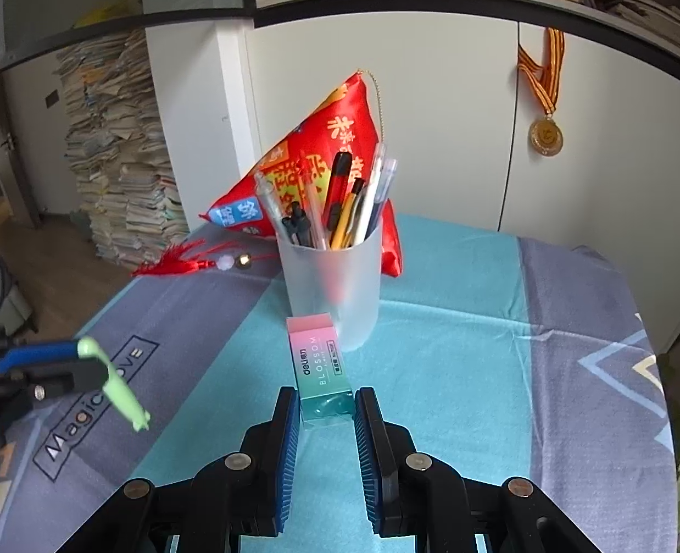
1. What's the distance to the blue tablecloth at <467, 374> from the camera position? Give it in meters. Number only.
0.236
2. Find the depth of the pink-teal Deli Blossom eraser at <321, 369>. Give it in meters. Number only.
0.123
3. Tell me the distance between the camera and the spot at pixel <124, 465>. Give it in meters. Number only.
0.175
